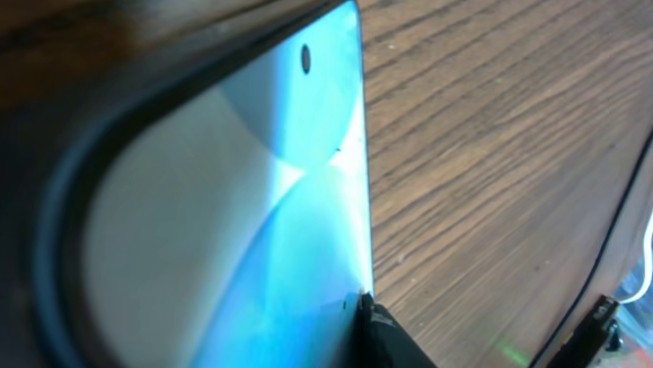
Comparing the point at (459, 98) with the point at (509, 282), the object at greater depth is the point at (509, 282).
In camera coordinates, the point at (418, 78) has a depth of 4 inches.
The vector from the point at (300, 53) to the point at (509, 282) has a length of 8 inches.
The point at (483, 252) is at a depth of 7 inches.
Relative to the camera, the point at (149, 20) sits at a depth of 2 inches.
The difference in camera distance, the point at (478, 156) minus the point at (300, 53), is 3 inches.
